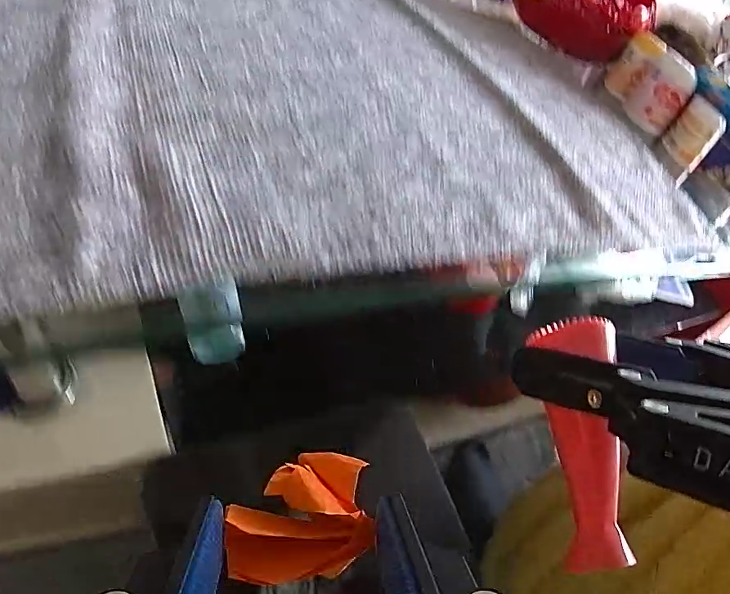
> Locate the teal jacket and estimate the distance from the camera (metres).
No teal jacket in this image.
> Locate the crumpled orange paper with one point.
(299, 537)
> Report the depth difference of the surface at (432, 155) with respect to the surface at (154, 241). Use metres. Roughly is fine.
0.10
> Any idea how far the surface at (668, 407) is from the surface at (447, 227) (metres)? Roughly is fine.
0.14
